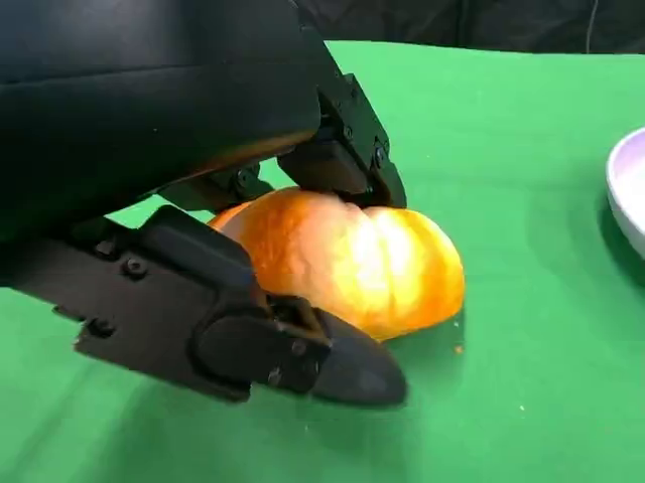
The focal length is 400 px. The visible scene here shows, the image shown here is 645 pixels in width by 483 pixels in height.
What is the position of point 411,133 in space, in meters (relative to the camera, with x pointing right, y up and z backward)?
(0.065, 0.085, -0.306)

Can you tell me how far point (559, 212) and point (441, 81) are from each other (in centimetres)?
21.3

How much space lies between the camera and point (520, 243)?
206 mm

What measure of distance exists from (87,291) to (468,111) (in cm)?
32.4

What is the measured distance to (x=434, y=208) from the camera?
0.23 meters

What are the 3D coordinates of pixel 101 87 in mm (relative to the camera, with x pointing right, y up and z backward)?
(-33, 23, -58)

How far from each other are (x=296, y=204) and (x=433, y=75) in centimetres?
32.1

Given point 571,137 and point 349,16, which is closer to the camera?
point 571,137

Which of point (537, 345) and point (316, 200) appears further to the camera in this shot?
point (537, 345)

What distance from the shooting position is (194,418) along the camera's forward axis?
0.15 meters

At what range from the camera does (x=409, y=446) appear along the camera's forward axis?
0.445 feet

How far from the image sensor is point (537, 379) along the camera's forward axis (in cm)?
15.0

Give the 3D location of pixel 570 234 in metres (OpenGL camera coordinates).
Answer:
(0.128, 0.004, -0.207)

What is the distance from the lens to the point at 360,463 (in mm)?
133

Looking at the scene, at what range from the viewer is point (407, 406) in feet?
0.48

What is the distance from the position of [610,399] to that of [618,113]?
0.852ft

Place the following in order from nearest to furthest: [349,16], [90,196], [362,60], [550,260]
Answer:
[90,196], [550,260], [362,60], [349,16]

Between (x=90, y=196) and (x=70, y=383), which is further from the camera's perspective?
(x=70, y=383)

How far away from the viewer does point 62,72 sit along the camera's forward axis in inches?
2.18

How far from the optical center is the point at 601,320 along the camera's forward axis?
167 mm

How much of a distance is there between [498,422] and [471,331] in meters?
0.04

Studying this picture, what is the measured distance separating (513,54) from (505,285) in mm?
340

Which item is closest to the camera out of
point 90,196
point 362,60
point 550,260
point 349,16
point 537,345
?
point 90,196
